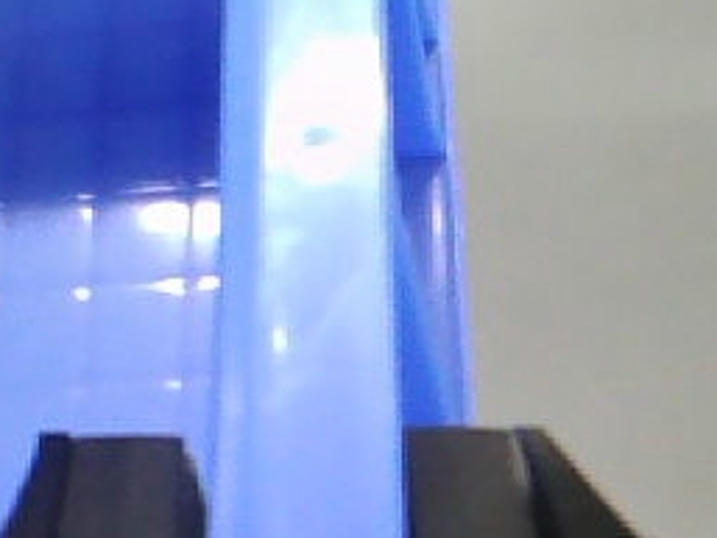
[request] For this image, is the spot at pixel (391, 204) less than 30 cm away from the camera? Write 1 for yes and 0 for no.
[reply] 1
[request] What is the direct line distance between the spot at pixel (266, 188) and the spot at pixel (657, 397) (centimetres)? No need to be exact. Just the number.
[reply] 106
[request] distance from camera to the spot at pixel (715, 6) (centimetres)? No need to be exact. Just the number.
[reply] 132
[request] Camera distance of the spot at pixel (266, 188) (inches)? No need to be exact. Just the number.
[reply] 4
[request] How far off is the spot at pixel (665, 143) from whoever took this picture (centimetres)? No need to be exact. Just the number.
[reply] 125
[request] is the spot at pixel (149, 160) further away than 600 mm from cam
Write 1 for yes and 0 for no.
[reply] 0
